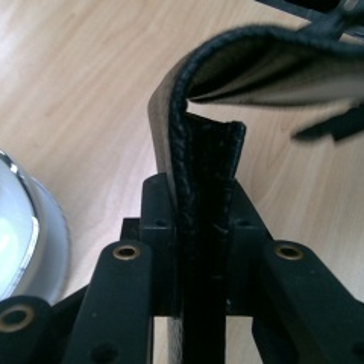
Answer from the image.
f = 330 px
Looking at the point at <141, 296> and the point at <55, 254>, the camera sits closer to the point at <141, 296>.
The vector from the point at <78, 176> to the point at <258, 273> has a length of 10.0 inches.
Of the point at <258, 273> and the point at <62, 108>, the one nearer the lens is the point at <258, 273>.
